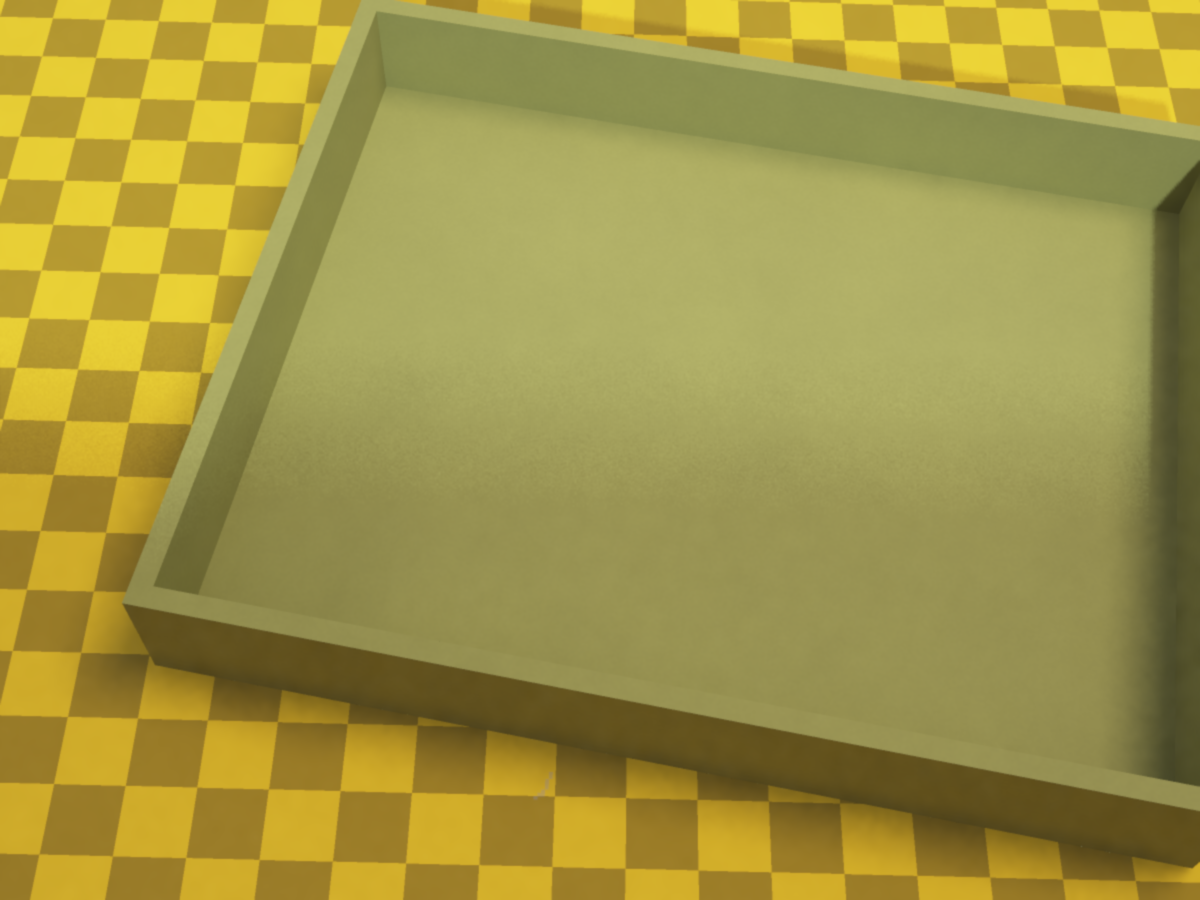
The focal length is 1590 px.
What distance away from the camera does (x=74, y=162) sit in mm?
352

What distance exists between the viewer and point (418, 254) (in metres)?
0.337

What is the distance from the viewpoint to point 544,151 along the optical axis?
353 millimetres

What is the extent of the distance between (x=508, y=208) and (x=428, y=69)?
0.128ft

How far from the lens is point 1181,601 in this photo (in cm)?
29.4

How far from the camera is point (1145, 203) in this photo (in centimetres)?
34.6

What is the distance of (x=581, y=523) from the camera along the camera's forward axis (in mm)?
303

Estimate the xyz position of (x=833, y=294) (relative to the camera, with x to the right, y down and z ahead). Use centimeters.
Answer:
(4.9, -3.3, 33.4)

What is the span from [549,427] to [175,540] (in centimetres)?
7.7

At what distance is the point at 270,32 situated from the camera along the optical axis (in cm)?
37.5

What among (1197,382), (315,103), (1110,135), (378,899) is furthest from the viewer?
(315,103)

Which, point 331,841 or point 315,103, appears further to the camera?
point 315,103

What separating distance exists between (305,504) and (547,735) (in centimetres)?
6.6

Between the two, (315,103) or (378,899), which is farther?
(315,103)

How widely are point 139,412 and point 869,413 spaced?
0.146 metres

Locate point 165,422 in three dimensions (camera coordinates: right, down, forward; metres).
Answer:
(-0.087, -0.005, 0.317)

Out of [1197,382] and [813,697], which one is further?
[1197,382]

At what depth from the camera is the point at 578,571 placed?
0.978 feet

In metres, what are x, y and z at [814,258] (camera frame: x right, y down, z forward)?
(0.046, -0.041, 0.338)

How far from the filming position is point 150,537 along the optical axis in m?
0.275

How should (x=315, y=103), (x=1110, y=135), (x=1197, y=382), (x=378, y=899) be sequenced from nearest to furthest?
1. (x=378, y=899)
2. (x=1197, y=382)
3. (x=1110, y=135)
4. (x=315, y=103)

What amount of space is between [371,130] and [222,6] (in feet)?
0.188

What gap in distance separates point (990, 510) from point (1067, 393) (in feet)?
0.110
